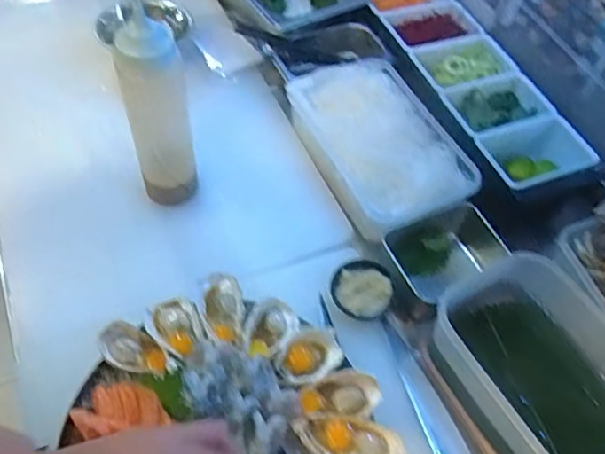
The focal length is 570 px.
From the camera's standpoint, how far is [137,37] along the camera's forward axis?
54.5 centimetres

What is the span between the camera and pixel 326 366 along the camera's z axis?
54.2 centimetres

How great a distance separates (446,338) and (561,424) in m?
0.150

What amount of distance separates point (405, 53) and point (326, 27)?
0.133 metres

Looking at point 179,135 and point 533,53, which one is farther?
point 533,53

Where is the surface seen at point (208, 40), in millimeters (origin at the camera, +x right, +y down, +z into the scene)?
(-155, -306, 941)

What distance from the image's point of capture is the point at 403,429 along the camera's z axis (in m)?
0.618

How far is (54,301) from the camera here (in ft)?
2.647

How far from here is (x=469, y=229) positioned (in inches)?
29.87

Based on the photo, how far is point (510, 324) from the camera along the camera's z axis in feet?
2.148

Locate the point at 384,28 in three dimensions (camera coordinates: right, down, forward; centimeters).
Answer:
(12.9, -31.2, 90.4)

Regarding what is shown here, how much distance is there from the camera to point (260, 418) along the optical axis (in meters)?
0.500

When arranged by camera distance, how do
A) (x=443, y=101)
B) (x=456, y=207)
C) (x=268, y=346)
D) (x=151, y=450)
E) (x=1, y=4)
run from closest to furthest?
(x=151, y=450) → (x=268, y=346) → (x=456, y=207) → (x=443, y=101) → (x=1, y=4)

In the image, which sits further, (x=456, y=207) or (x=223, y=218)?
(x=223, y=218)

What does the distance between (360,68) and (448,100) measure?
0.426ft

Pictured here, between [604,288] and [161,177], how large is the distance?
1.756 ft

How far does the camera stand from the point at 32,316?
79.0 cm

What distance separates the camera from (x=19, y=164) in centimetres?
89.7

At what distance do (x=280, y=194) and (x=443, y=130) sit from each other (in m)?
0.246

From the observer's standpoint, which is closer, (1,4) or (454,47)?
(454,47)

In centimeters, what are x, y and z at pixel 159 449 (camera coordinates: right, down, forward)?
(-8.8, 13.7, 35.3)

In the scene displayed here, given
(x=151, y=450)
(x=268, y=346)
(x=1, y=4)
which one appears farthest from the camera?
(x=1, y=4)

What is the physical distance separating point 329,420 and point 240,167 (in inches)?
17.63
